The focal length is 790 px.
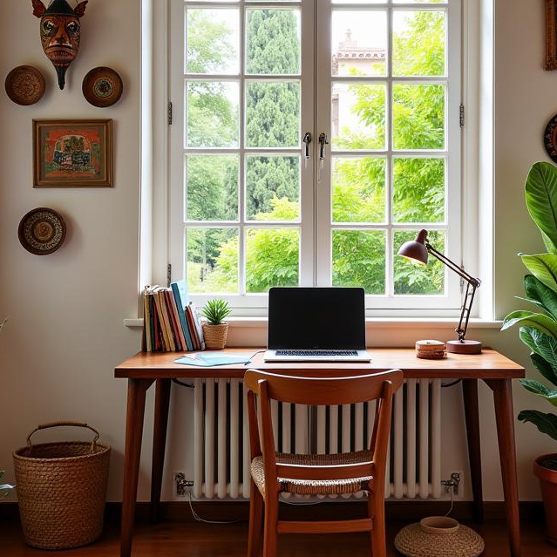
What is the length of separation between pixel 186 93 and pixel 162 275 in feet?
2.74

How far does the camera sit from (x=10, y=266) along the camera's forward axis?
3454mm

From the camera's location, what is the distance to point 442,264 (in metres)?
3.58

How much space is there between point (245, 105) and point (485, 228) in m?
1.22

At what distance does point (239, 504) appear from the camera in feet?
11.6

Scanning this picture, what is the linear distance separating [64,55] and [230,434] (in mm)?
1711

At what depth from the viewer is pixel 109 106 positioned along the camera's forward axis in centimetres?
339

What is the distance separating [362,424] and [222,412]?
58 centimetres

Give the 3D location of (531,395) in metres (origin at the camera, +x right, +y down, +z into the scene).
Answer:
(1.09, 0.50, 3.40)

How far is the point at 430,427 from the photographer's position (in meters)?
3.36

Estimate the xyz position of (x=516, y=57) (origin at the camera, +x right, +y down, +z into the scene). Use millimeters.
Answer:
(1027, -951, 3321)

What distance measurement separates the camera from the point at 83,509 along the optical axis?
126 inches

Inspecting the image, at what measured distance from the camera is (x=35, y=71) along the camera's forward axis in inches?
133

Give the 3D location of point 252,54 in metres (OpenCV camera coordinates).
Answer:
(-0.12, -1.02, 3.57)

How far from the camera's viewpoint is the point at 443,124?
3.56 meters

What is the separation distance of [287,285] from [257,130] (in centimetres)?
72

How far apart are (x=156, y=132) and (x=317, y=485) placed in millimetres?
1823

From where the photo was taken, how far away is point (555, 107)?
3322mm
